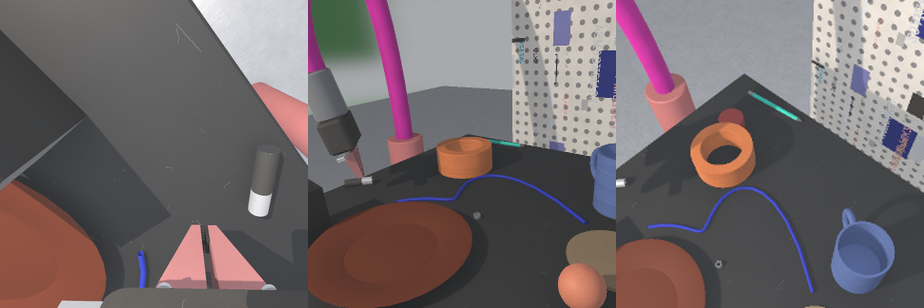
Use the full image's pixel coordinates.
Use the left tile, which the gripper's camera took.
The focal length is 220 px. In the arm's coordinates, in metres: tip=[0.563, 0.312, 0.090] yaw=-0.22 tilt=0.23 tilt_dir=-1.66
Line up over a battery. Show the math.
Battery: pixel (263, 179)
Going straight down, the gripper lands at: (199, 195)
Error right in the image ≈ 0.040 m
Error up in the image ≈ 0.022 m
Image right, in the arm's axes = (cos(yaw), sin(yaw)) = (cos(-0.22), sin(-0.22)) = (0.976, -0.218)
Image up, in the arm's axes = (-sin(yaw), cos(yaw)) = (0.218, 0.976)
Move = error right · image right + error up · image up = 0.040 · (0.976, -0.218) + 0.022 · (0.218, 0.976) = (0.044, 0.013) m
New position = tip + move = (0.563, 0.312) + (0.044, 0.013) = (0.607, 0.325) m
Length of the move = √(0.044² + 0.013²) = 0.046 m
Lined up before moving (within 0.02 m)? 0.046 ≥ 0.02, so no
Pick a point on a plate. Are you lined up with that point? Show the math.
Plate: pixel (10, 257)
Going straight down, the gripper lands at: (199, 195)
Error right in the image ≈ -0.155 m
Error up in the image ≈ -0.060 m
Image right, in the arm's axes = (cos(yaw), sin(yaw)) = (cos(-0.22), sin(-0.22)) = (0.976, -0.218)
Image up, in the arm's axes = (-sin(yaw), cos(yaw)) = (0.218, 0.976)
Move = error right · image right + error up · image up = -0.155 · (0.976, -0.218) + (-0.060) · (0.218, 0.976) = (-0.164, -0.025) m
New position = tip + move = (0.563, 0.312) + (-0.164, -0.025) = (0.399, 0.287) m
Length of the move = √((-0.164)² + (-0.025)²) = 0.166 m
Lined up (within 0.02 m)? 0.166 ≥ 0.02, so no
